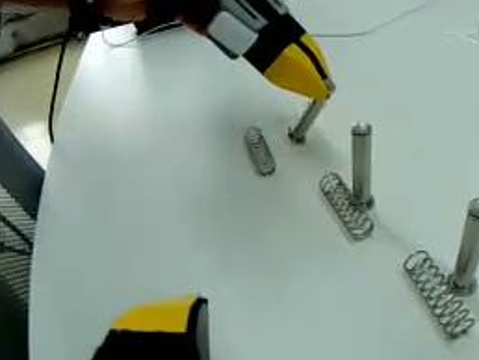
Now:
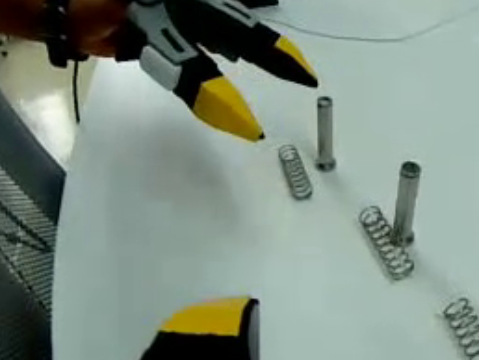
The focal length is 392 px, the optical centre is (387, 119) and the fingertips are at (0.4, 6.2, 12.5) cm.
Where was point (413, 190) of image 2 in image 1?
[367, 151]
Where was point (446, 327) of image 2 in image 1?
[407, 281]
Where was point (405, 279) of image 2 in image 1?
[366, 239]
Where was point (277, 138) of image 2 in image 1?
[244, 121]
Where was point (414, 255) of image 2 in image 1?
[374, 216]
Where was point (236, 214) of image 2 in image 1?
[205, 194]
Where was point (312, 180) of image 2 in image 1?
[275, 158]
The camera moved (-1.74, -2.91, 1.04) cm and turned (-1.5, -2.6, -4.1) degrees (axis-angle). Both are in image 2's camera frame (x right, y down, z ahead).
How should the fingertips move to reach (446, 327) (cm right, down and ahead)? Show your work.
Same point in image 1: (407, 281)
Lens distortion: too large to triangulate
Depth by eye ≈ 18.7 cm
Right of the camera ≈ 3.1 cm
Down from the camera ≈ 11.1 cm
Offset = (right, down, depth) - fingertips = (3.1, 11.1, 18.7) - (0.4, 6.2, 12.5) = (2.7, 4.9, 6.2) cm
Between the fingers? no
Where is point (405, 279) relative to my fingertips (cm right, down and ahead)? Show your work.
Same point in image 1: (366, 239)
Lens distortion: too large to triangulate
Depth by eye ≈ 21.5 cm
Right of the camera ≈ 1.0 cm
Down from the camera ≈ 9.3 cm
Offset = (right, down, depth) - fingertips = (1.0, 9.3, 21.5) - (0.4, 6.2, 12.5) = (0.6, 3.1, 9.0) cm
Between the fingers? no
